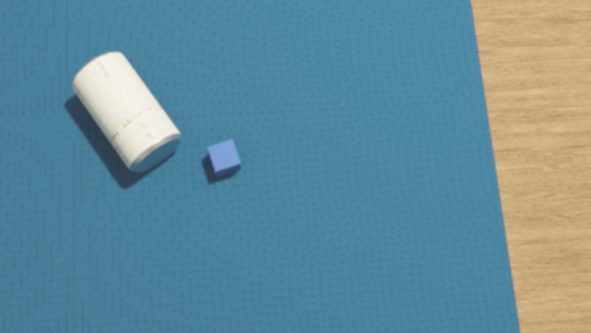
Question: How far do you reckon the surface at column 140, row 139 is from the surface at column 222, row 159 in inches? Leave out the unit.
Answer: 4

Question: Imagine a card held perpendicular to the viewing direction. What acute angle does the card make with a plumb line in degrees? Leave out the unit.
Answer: 77

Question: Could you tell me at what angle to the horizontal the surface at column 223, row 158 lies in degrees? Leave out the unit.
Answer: 0

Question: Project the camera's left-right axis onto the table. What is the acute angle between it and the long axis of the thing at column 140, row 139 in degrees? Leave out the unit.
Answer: 53

